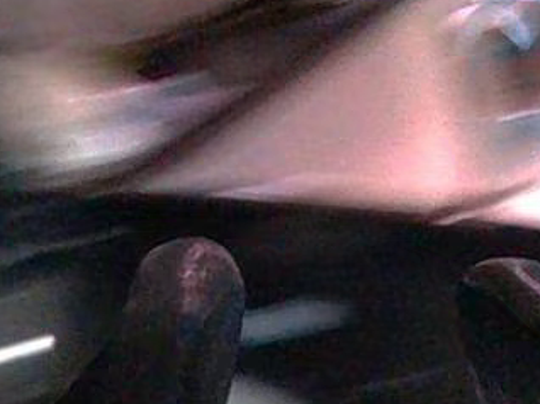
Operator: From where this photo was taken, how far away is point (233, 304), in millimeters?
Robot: Around 91 millimeters
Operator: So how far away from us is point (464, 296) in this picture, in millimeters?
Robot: Around 102 millimeters
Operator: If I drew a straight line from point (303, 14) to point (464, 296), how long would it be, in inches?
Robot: Around 31 inches
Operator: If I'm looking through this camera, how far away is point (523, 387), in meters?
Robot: Around 0.08 meters
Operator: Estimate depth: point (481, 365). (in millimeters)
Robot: Around 95 millimeters
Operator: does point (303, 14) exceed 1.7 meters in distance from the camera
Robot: Nope
